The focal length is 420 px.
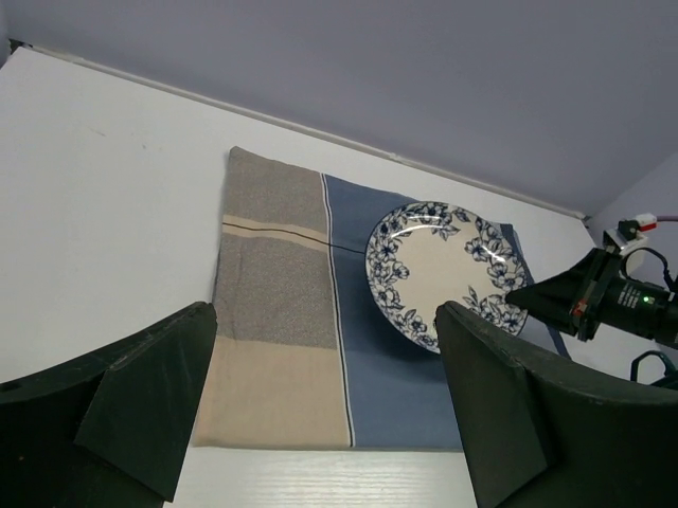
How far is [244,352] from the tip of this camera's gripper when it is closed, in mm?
299

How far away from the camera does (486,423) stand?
101 mm

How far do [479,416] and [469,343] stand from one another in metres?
0.019

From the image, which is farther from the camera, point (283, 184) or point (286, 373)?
point (283, 184)

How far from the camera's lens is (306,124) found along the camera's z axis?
0.741 m

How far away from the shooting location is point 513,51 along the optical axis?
26.03 inches

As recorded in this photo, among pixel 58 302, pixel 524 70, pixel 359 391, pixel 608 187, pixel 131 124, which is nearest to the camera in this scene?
pixel 58 302

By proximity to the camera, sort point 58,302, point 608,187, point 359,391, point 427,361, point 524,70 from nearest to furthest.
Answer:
point 58,302 → point 359,391 → point 427,361 → point 524,70 → point 608,187

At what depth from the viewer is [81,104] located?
21.09 inches

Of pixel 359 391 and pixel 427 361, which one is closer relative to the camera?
pixel 359 391

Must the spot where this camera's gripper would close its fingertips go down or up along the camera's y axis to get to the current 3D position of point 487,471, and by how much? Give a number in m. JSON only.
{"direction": "down", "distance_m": 0.036}

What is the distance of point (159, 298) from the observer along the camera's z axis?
0.422 meters

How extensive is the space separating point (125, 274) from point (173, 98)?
1.074 ft

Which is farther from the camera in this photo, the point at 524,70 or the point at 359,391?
the point at 524,70

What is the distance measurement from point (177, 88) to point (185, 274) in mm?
370

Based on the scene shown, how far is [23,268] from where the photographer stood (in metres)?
0.385

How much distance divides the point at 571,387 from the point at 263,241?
469 millimetres

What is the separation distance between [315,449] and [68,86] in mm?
556

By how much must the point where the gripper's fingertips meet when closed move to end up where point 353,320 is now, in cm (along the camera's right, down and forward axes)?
(2.0, 5.7, 35.4)

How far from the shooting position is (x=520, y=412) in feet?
0.268

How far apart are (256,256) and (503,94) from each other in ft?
1.743

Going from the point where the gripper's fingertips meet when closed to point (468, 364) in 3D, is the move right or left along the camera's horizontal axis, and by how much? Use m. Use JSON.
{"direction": "right", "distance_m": 0.041}

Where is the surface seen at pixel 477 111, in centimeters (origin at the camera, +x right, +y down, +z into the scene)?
(24.5, -26.9, 74.7)

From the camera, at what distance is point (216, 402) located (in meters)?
0.382

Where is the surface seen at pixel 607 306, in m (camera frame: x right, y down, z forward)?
(0.296, 0.052, 0.458)

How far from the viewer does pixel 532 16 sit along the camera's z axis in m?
0.619

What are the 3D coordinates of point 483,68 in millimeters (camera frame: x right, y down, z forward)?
(235, -319, 682)
